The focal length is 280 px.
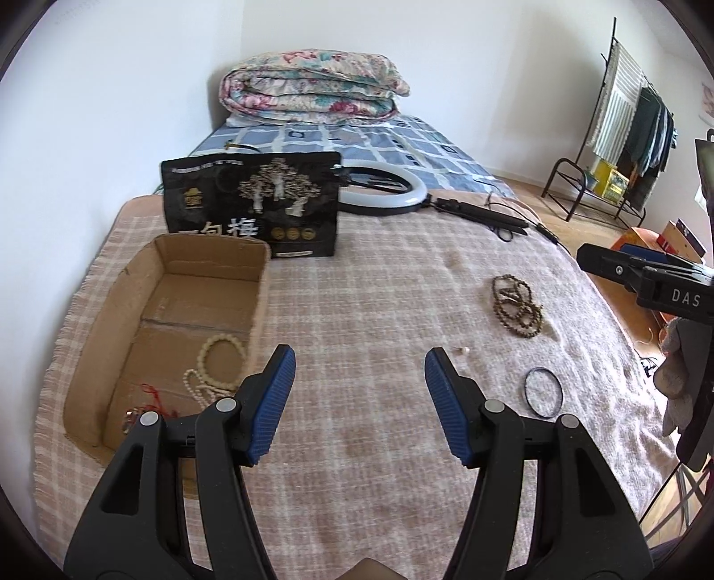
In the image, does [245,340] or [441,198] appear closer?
[245,340]

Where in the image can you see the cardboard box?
(112, 321)

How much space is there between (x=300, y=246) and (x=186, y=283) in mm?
162

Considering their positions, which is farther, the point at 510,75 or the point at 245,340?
the point at 510,75

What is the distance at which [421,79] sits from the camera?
49.32 inches

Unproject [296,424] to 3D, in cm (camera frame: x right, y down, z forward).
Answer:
(-5.5, 12.9, 22.1)

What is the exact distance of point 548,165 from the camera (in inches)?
67.70

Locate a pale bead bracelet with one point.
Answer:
(222, 350)

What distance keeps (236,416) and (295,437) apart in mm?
175

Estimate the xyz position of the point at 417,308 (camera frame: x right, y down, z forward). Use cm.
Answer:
(7.4, 3.4, 33.7)

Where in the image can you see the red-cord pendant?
(154, 397)

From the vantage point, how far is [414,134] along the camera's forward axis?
3.501 ft

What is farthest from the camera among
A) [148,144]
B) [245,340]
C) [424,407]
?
[148,144]

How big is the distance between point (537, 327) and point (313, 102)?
104.6 cm

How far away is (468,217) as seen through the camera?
517 millimetres

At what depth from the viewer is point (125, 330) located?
223 millimetres

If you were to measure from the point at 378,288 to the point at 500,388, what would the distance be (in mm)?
197

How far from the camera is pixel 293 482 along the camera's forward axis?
0.599 ft

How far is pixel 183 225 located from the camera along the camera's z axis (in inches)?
12.06

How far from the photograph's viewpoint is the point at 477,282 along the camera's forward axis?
38.8cm
